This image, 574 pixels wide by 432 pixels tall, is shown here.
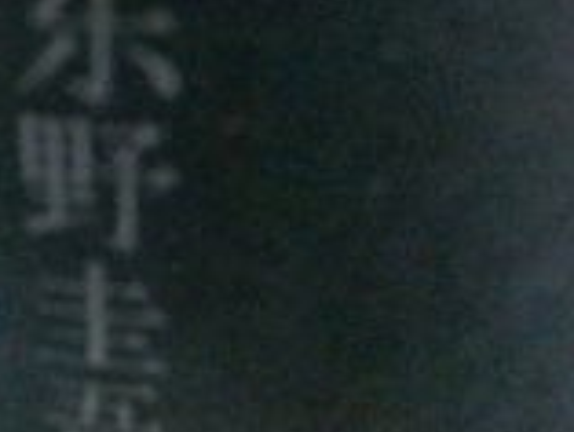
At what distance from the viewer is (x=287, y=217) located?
4.0cm

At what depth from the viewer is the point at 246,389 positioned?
0.045m

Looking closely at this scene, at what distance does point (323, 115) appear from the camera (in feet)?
0.121

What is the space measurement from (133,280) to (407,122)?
0.015 m

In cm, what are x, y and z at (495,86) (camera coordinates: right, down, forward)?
(0.9, -0.6, 3.8)

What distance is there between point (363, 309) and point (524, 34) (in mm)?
15

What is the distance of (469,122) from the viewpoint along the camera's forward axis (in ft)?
0.127

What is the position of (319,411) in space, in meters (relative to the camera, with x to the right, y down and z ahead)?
(0.002, 0.011, 0.046)

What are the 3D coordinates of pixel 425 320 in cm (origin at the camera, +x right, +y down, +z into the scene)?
(0.7, 0.5, 4.4)

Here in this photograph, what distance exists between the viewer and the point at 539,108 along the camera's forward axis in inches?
1.55

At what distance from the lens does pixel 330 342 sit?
4.4 centimetres

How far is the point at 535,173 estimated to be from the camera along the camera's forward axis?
0.041 meters

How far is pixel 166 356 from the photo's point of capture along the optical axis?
0.142 feet

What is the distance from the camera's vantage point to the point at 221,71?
36 mm

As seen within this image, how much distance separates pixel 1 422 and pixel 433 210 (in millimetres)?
27
